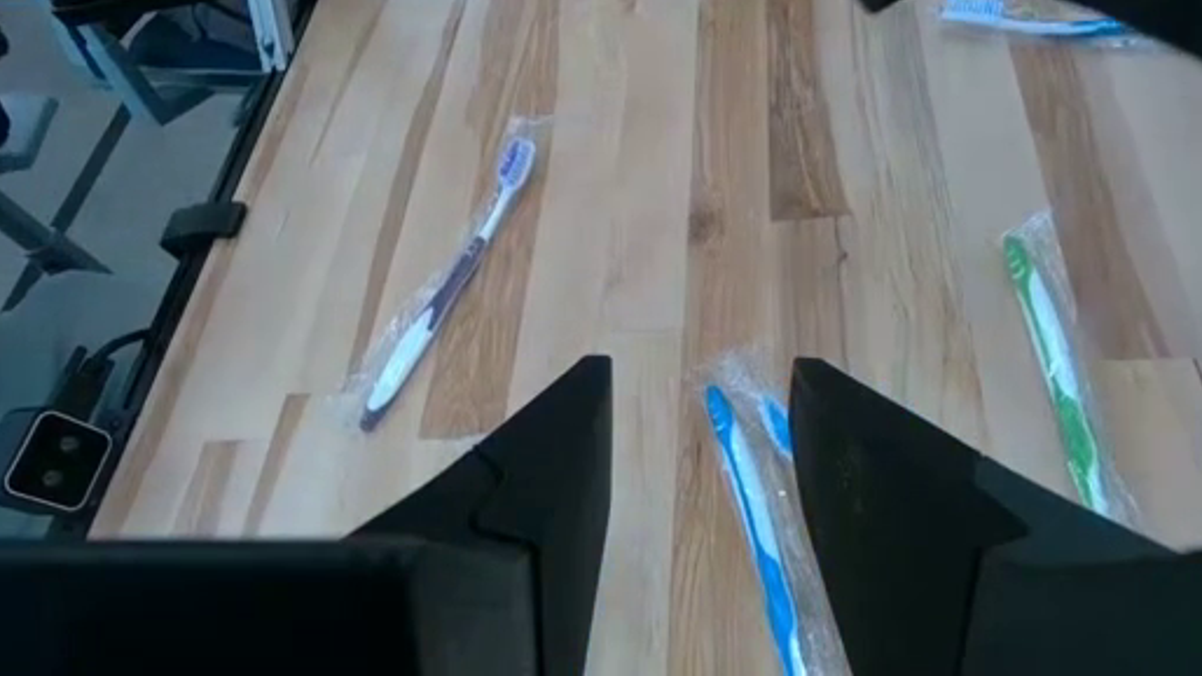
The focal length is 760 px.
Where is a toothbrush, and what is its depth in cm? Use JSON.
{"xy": [517, 157], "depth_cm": 44.6}
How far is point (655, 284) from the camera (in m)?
0.393
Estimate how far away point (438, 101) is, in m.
0.515
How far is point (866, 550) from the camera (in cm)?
7.8
